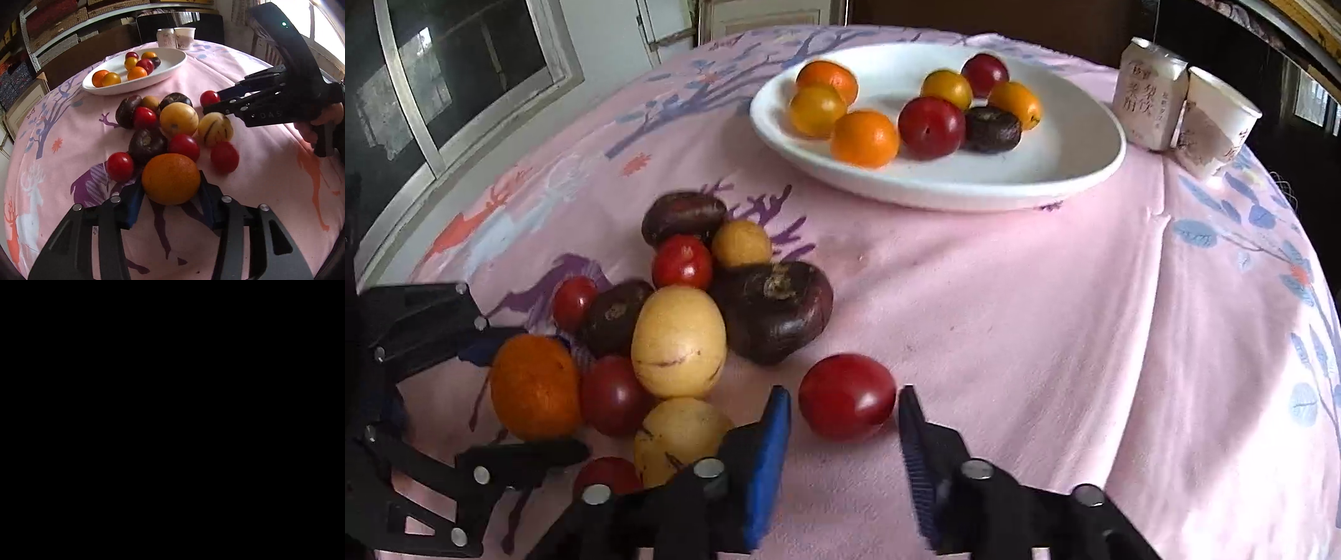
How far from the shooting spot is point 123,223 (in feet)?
0.206

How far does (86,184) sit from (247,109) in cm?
18.9

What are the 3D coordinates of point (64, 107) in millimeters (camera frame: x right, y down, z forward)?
(-265, -87, 245)

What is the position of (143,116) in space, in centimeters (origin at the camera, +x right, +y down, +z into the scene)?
(-3.0, -2.9, 14.8)

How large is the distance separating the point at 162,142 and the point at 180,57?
0.243 metres

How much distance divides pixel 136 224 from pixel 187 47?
1.608 ft

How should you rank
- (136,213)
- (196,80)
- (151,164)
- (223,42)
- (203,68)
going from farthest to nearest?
(223,42)
(203,68)
(196,80)
(151,164)
(136,213)

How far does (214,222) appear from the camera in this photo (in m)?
0.061

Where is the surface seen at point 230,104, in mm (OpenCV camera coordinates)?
(66, -41, 133)

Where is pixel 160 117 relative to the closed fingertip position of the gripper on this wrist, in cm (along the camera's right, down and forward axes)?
(-1.1, -6.2, 1.3)

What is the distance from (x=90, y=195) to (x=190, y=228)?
111 mm

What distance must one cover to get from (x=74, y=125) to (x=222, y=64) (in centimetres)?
35.8

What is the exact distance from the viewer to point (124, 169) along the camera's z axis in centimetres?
11.7

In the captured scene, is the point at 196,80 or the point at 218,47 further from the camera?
the point at 218,47

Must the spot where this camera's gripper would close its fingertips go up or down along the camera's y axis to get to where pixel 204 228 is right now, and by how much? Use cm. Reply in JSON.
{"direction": "down", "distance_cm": 4.1}

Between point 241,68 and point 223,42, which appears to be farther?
point 223,42

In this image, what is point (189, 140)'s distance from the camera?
12.4 cm

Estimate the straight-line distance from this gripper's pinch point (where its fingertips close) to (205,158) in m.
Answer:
0.041

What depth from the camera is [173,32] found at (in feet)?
1.052

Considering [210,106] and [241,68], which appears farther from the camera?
[241,68]

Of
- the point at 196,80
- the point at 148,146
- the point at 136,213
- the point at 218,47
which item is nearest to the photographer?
the point at 136,213

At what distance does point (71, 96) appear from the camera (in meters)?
0.283

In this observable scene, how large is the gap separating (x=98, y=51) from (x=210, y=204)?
118.6 cm

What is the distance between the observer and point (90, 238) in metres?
0.056

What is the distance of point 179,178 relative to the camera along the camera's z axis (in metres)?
0.090

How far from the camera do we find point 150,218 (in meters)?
0.105

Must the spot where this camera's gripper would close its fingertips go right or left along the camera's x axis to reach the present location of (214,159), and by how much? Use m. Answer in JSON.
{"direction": "right", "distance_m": 0.040}
